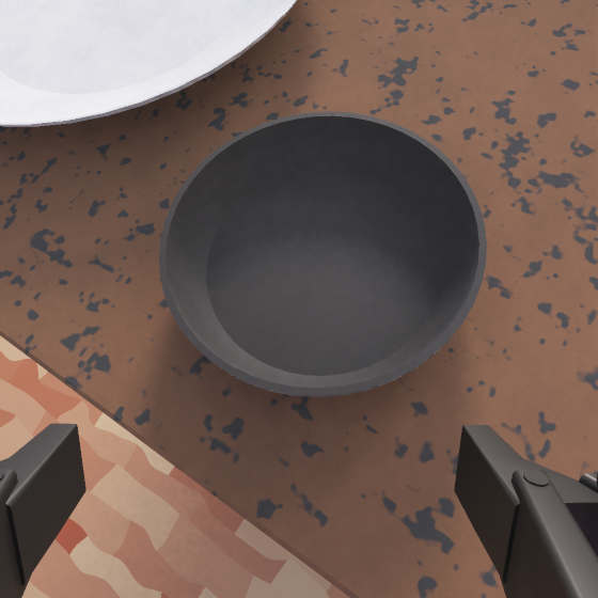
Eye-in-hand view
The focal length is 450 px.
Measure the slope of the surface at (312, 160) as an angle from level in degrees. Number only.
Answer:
53
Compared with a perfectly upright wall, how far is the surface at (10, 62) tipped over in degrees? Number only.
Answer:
90
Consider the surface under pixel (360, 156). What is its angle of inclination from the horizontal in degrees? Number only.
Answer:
57
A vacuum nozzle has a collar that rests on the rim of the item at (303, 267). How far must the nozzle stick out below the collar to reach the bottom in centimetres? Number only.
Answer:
2
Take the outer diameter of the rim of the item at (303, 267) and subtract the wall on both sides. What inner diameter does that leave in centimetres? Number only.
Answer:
12
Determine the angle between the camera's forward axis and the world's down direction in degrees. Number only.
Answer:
24
